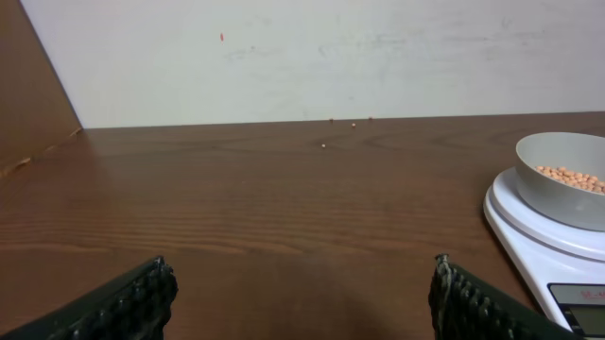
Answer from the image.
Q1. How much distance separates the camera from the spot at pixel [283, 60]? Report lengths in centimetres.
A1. 56.1 cm

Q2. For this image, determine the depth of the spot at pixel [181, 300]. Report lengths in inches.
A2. 10.9 in

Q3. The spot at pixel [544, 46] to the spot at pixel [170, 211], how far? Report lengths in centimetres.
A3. 65.2 cm

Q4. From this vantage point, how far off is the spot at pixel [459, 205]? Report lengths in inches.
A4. 14.3 in

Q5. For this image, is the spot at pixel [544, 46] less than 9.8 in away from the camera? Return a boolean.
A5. False

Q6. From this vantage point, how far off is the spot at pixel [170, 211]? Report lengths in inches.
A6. 15.3 in

